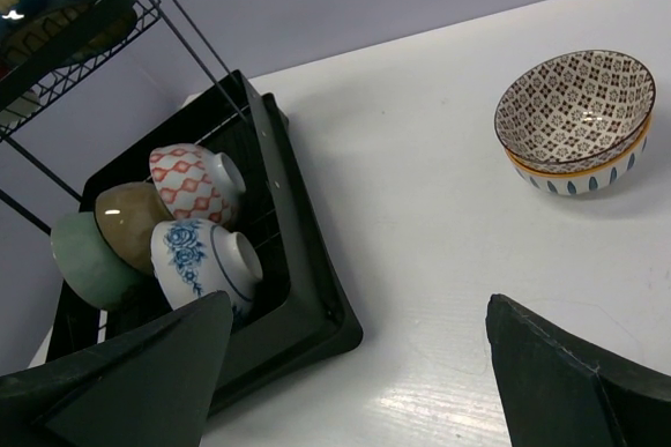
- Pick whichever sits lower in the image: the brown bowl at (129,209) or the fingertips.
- The fingertips.
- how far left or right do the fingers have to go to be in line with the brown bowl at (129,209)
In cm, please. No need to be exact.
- 24 cm to the left.
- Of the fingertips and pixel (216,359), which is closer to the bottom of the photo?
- Pixel (216,359).
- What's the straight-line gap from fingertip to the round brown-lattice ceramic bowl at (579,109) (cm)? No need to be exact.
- 34 cm.
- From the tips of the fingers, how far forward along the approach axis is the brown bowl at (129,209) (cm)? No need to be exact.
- 24 cm.
